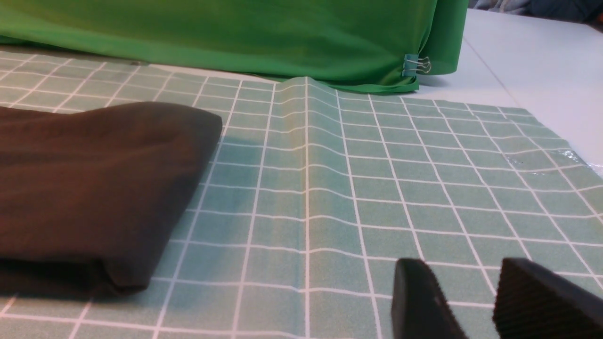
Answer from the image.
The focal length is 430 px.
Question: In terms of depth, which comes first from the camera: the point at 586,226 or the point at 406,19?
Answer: The point at 586,226 and the point at 406,19 differ in depth, and the closer of them is the point at 586,226.

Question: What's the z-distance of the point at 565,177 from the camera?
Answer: In this image, the depth of the point at 565,177 is roughly 49 centimetres.

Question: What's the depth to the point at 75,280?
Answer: In this image, the depth of the point at 75,280 is roughly 28 centimetres.

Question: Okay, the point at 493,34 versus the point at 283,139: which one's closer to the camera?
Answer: From the camera's viewpoint, the closer of the point at 493,34 and the point at 283,139 is the point at 283,139.

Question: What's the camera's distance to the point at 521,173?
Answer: The point at 521,173 appears at a camera distance of 49 centimetres.

